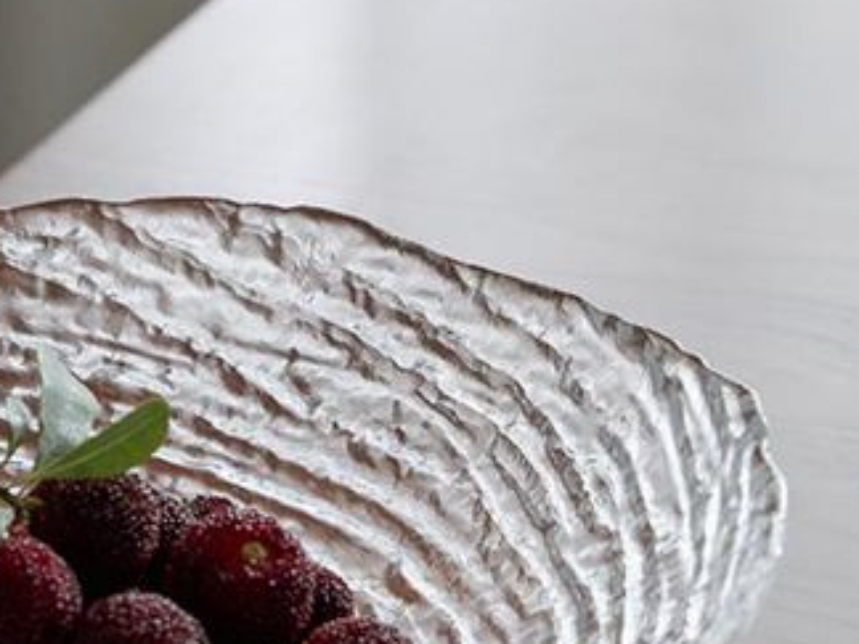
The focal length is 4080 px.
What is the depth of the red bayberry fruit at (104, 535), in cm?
81.5
